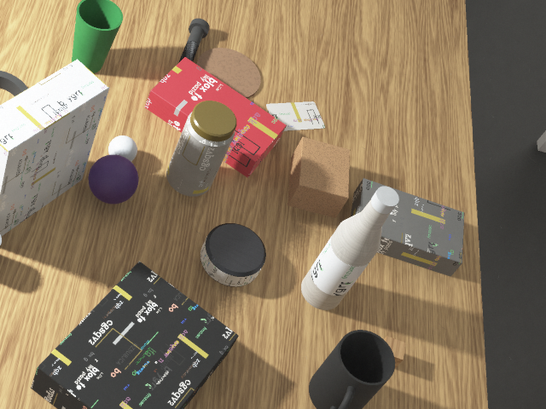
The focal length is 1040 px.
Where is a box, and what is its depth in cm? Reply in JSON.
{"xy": [136, 350], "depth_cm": 123.5}
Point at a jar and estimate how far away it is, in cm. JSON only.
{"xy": [201, 148], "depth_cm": 137.6}
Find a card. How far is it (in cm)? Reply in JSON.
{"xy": [297, 115], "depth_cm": 162.3}
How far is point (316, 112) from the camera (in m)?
1.640
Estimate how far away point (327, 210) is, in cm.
151.4
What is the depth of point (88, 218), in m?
1.390
